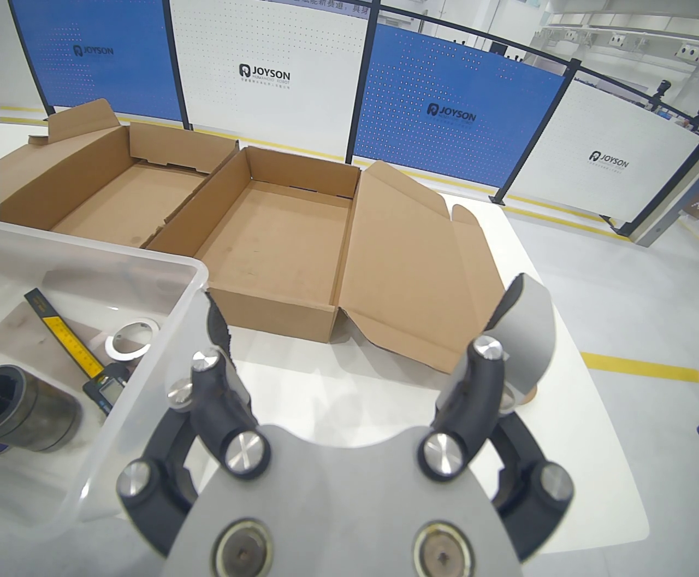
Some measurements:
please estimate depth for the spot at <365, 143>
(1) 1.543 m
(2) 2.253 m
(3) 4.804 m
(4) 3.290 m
(2)
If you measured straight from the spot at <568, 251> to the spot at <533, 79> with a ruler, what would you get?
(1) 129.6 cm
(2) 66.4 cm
(1)
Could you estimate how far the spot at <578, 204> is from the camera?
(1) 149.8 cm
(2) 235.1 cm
(2)
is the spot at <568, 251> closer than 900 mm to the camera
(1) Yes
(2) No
(2)
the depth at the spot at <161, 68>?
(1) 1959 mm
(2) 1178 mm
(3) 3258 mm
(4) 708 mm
(1)
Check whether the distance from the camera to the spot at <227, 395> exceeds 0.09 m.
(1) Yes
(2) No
(2)
